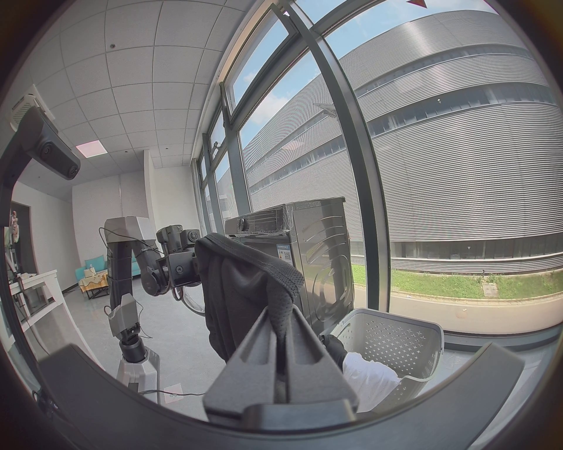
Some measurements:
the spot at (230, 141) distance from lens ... 1.8 m
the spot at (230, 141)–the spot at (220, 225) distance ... 1.9 m
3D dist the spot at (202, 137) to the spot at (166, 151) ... 1.2 m
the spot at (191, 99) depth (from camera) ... 1.8 m
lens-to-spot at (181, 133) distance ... 2.7 m
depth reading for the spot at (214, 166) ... 2.9 m
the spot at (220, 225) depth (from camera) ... 3.2 m
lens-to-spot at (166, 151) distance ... 3.1 m
